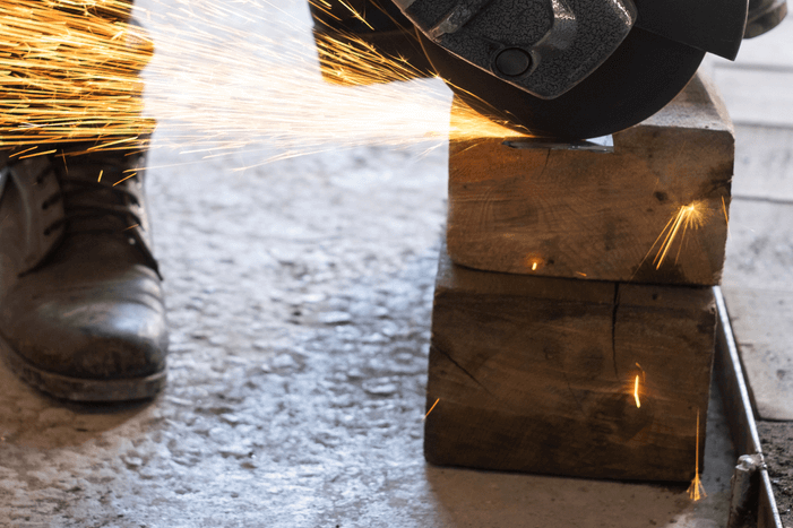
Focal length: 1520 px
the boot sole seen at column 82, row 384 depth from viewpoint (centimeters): 103.6
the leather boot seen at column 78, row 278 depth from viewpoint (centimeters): 108.7
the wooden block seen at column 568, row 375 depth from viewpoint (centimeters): 96.1
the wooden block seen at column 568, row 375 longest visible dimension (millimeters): 175
